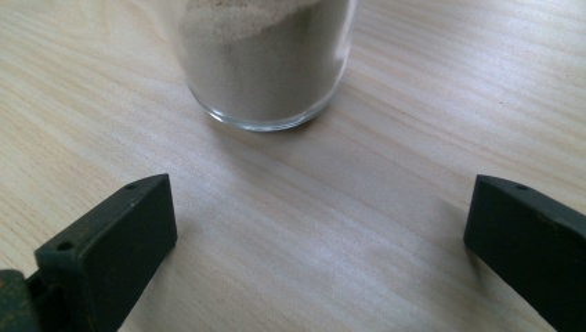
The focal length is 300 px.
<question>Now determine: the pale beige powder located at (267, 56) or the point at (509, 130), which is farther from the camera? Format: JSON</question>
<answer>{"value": "point at (509, 130)"}</answer>
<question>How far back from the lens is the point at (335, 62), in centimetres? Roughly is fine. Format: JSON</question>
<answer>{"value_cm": 12}</answer>
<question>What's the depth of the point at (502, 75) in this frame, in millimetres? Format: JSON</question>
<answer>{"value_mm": 159}</answer>
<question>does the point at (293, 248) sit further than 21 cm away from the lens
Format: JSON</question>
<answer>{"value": false}</answer>
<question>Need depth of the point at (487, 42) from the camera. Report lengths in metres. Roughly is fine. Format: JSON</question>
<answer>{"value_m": 0.17}</answer>
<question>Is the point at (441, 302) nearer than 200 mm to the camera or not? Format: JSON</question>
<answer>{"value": true}</answer>
